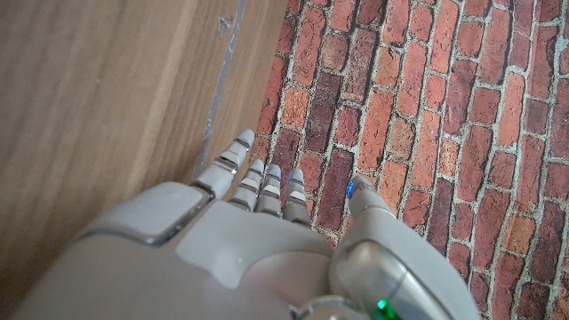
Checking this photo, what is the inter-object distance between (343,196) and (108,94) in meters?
0.46

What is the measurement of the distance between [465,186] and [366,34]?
1.431 feet

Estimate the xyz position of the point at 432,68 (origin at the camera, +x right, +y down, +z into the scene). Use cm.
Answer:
(37.1, -23.3, 50.7)

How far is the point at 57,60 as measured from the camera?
0.217 ft

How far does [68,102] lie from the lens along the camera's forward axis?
72 mm

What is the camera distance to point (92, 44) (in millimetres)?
75

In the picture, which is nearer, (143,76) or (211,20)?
(143,76)

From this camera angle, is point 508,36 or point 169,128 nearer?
point 169,128

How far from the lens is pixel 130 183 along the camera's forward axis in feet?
0.36

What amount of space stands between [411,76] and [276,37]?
342 millimetres

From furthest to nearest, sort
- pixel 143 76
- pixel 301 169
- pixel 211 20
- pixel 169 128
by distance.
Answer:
pixel 301 169 → pixel 211 20 → pixel 169 128 → pixel 143 76

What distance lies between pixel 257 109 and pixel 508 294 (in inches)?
29.42

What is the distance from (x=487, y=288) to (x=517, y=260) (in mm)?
98

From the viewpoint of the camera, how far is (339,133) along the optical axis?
0.48 m

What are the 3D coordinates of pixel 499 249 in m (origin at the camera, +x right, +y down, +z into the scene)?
(0.534, 0.193, 0.500)

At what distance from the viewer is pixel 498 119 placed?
1.641 feet

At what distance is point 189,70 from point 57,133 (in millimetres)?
91

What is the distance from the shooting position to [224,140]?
0.25 meters

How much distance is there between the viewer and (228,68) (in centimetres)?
21.2

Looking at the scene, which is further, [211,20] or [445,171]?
[445,171]

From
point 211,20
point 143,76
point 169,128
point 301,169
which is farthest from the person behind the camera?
point 301,169

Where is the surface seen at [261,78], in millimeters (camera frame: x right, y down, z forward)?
(-52, -161, 389)

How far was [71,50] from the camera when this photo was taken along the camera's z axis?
69mm
